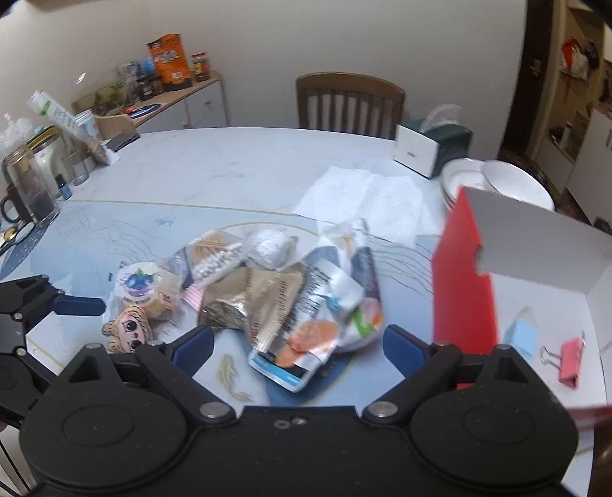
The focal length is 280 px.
Please report the distance between the lens and the point at (231, 202). Report lengths in metres. Answer in a sentence.
Along the camera's viewing axis, the point at (231, 202) is 0.405 m out.

Estimate the distance between the camera and the point at (300, 70). Report lengths in metres. Answer in a sentence.
The distance between the lens and the point at (300, 70) is 0.984 m.

dist the point at (250, 78) to the point at (506, 187) (metres)? Answer in a sentence.
A straight line from the point at (250, 78) to the point at (506, 187) would be 1.134 m long.

Could you estimate how far the point at (388, 70) is from the camera (metres)? Answer in a sentence.
The point at (388, 70) has a depth from the camera of 0.903 m.

Estimate the real-world distance between the point at (70, 205) and the point at (231, 202). Report lengths in metres. Answer in a sentence.
The vector from the point at (70, 205) to the point at (231, 202) has a length of 0.388 m.

How far into the scene is the point at (90, 90), counting from the camera (metres)? Answer in a sentence.
The point at (90, 90) lies at roughly 0.662 m from the camera.

How far into the scene is the point at (250, 78), counting from the camera (metres)? Answer in a sentence.
The point at (250, 78) lies at roughly 1.047 m from the camera.

